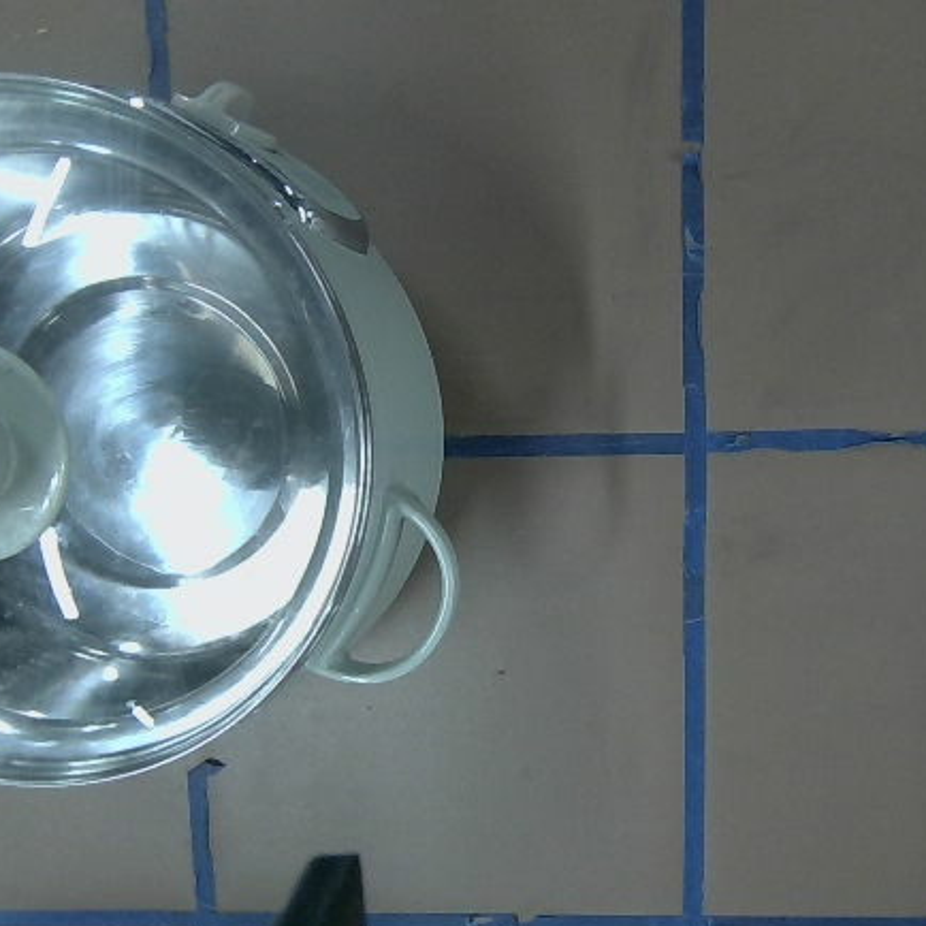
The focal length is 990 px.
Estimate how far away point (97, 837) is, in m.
0.49
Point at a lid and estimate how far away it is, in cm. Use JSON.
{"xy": [80, 233], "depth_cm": 38.6}
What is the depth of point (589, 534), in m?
0.47
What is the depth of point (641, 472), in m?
0.46
